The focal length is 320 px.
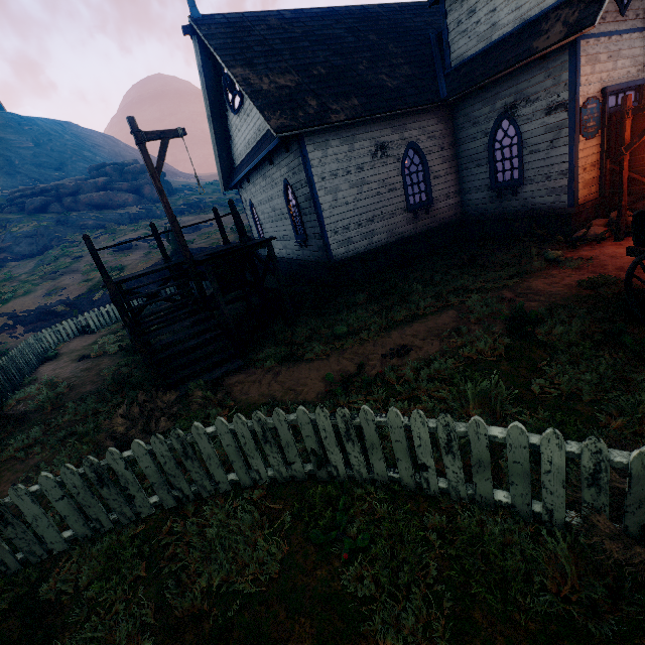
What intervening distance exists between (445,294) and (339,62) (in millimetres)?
9193

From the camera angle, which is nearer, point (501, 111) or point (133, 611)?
point (133, 611)

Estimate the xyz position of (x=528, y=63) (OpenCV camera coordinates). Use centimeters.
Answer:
(569, -714, 891)

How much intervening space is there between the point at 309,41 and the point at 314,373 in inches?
496

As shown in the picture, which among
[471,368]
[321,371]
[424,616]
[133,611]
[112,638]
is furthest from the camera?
[321,371]

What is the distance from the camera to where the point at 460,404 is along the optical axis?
4207mm

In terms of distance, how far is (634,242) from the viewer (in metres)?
5.23

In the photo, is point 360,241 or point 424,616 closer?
point 424,616

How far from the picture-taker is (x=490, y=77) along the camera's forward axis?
30.0ft

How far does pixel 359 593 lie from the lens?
256 cm

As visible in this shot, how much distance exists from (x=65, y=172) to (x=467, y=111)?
62.6 m

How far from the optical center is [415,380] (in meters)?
5.11

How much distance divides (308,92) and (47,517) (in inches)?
457

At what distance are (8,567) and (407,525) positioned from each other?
14.6 feet

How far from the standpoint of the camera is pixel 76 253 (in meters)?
26.2

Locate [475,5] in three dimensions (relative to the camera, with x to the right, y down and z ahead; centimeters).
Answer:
(455, -945, 962)

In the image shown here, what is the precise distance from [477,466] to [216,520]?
279 centimetres

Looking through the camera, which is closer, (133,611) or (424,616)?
(424,616)

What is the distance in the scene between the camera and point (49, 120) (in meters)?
61.1

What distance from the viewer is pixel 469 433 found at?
2697 millimetres

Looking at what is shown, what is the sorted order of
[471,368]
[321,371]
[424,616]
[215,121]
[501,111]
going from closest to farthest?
[424,616], [471,368], [321,371], [501,111], [215,121]

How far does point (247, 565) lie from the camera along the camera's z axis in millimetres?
3064

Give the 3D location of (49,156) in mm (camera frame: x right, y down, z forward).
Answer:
(-45277, -27534, 53562)
